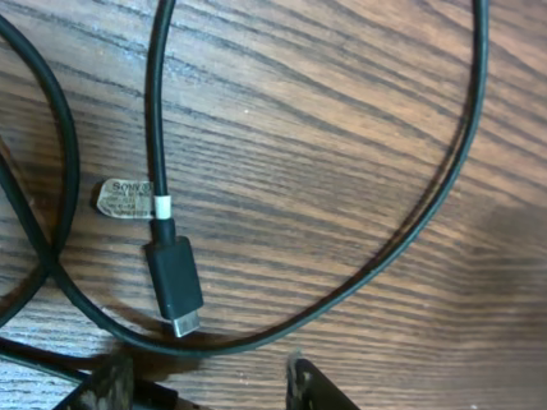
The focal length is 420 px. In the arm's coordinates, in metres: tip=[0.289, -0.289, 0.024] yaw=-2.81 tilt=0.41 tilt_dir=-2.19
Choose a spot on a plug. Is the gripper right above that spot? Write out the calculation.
Plug: pixel (170, 259)
Spot straight below the gripper: (183, 332)
Error right in the image ≈ -0.003 m
Error up in the image ≈ 0.021 m
Image right, in the arm's axes = (cos(yaw), sin(yaw)) = (cos(-2.81), sin(-2.81)) = (-0.946, -0.326)
Image up, in the arm's axes = (-sin(yaw), cos(yaw)) = (0.326, -0.946)
Move = error right × image right + error up × image up = -0.003 × (-0.946, -0.326) + 0.021 × (0.326, -0.946) = (0.010, -0.019) m
New position = tip + move = (0.289, -0.289) + (0.010, -0.019) = (0.299, -0.308) m
Length of the move = √(0.010² + (-0.019)²) = 0.021 m
Lined up (within 0.02 m)? 0.021 ≥ 0.02, so no
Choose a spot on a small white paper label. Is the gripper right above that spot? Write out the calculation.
Small white paper label: pixel (125, 197)
Spot straight below the gripper: (183, 332)
Error right in the image ≈ -0.014 m
Error up in the image ≈ 0.039 m
Image right, in the arm's axes = (cos(yaw), sin(yaw)) = (cos(-2.81), sin(-2.81)) = (-0.946, -0.326)
Image up, in the arm's axes = (-sin(yaw), cos(yaw)) = (0.326, -0.946)
Move = error right × image right + error up × image up = -0.014 × (-0.946, -0.326) + 0.039 × (0.326, -0.946) = (0.026, -0.032) m
New position = tip + move = (0.289, -0.289) + (0.026, -0.032) = (0.315, -0.321) m
Length of the move = √(0.026² + (-0.032)²) = 0.041 m
Lined up (within 0.02 m)? 0.041 ≥ 0.02, so no
